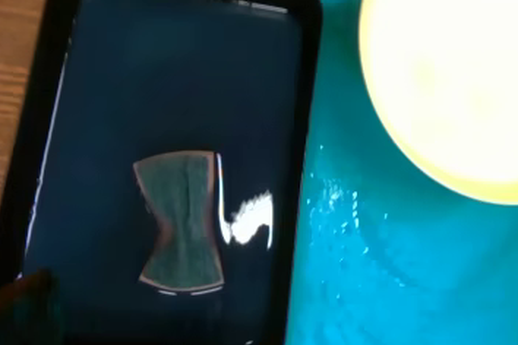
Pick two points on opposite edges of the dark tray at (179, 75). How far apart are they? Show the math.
Physical span ≈ 19.1 cm
Opposite edges: (15, 140), (297, 192)
Span in pixels = √((297 − 15)² + (192 − 140)²) = 287 px
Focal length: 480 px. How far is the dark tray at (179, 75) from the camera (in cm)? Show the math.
Distance from the camera = focal length × physical span / span in pixels = 480 × 19.1 / 287 = 31.9 cm
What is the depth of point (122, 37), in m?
0.350
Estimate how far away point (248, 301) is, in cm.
33.4
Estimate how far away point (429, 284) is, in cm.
35.9
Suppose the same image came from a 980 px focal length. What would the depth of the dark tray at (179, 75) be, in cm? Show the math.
Distance from the camera = focal length × physical span / span in pixels = 980 × 19.1 / 287 = 65.2 cm
